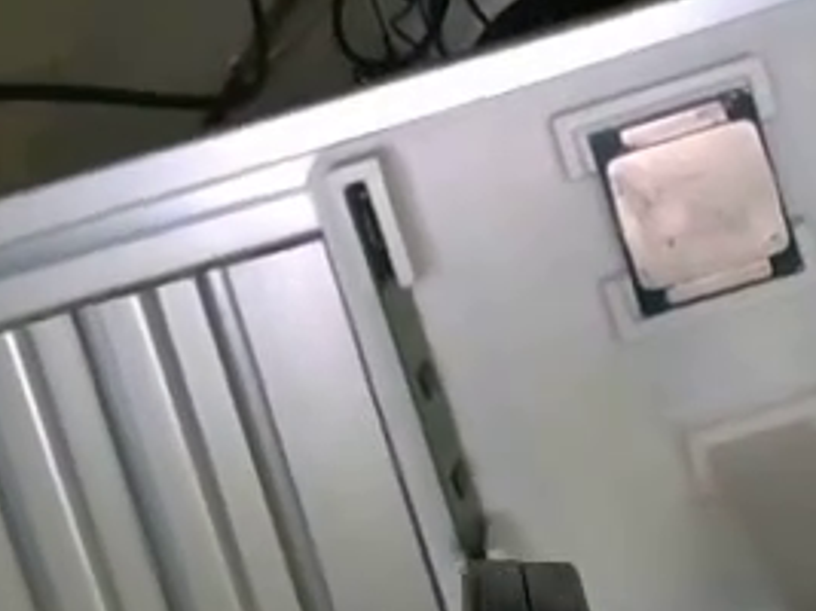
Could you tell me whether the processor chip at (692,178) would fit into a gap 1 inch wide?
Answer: No.
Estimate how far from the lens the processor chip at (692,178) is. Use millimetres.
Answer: Close to 320 millimetres.
